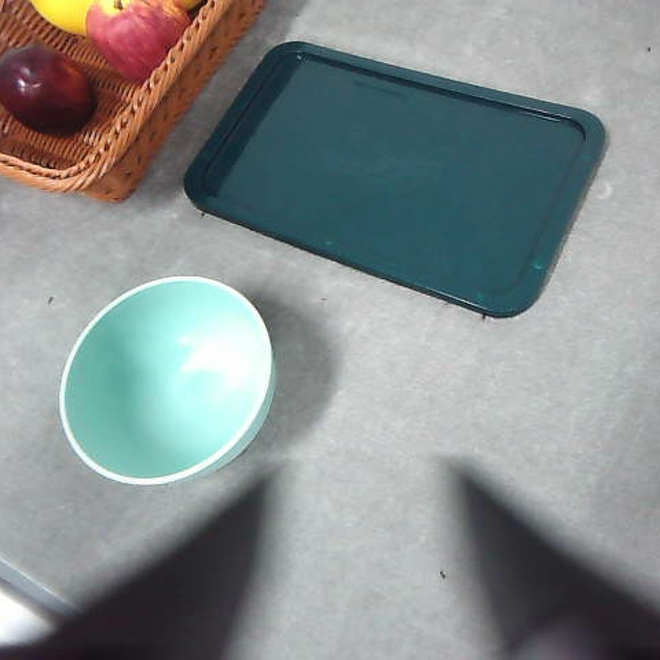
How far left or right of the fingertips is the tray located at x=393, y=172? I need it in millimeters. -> Right 23 millimeters
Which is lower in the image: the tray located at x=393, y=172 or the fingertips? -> The fingertips
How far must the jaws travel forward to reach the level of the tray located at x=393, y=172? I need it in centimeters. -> 34 centimeters
